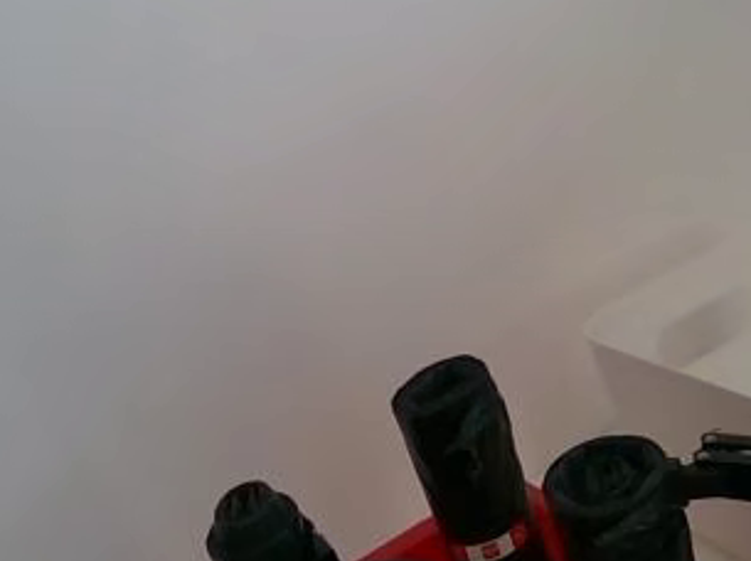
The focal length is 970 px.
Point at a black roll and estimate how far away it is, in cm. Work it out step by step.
Pixel: (451, 412)
Edges: (450, 540), (528, 510)
Span in the image = √((528 - 450)² + (540 - 510)²) = 84 px
Physical span ≈ 3.6 cm
Distance from the camera = focal length × physical span / span in the image = 970 × 3.6 / 84 = 41.6 cm
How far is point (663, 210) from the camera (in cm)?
64.5
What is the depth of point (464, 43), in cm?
55.4
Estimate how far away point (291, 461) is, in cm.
55.1
